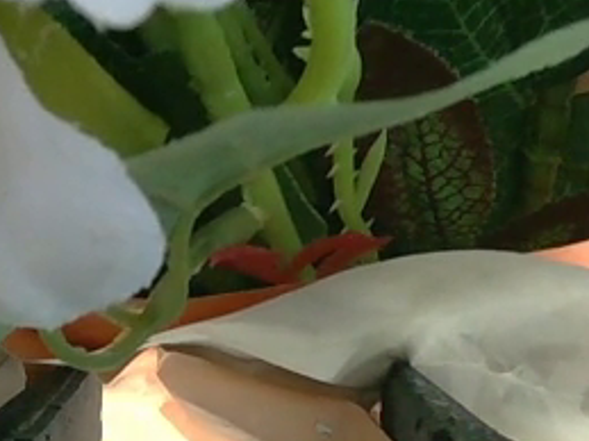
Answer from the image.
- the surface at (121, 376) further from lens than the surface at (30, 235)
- yes
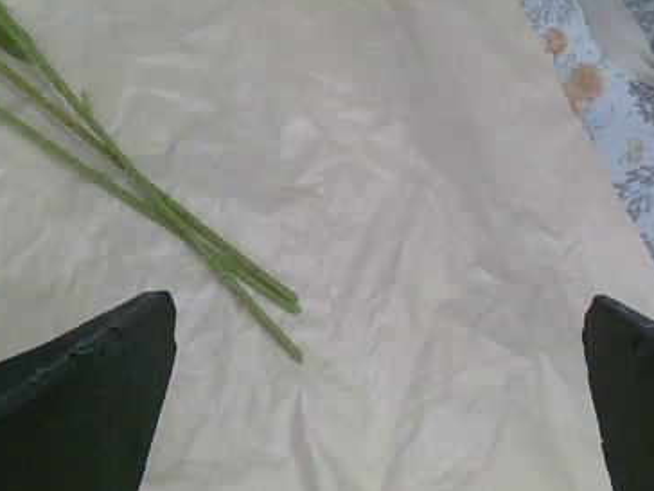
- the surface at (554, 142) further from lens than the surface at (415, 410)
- yes
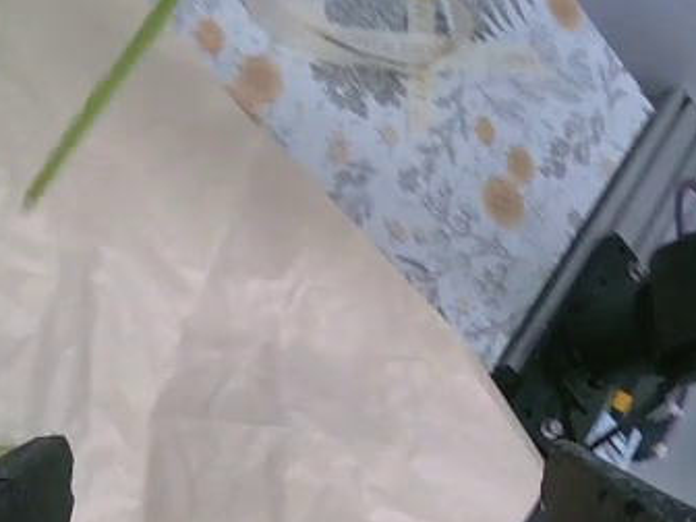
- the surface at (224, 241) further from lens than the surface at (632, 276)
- no
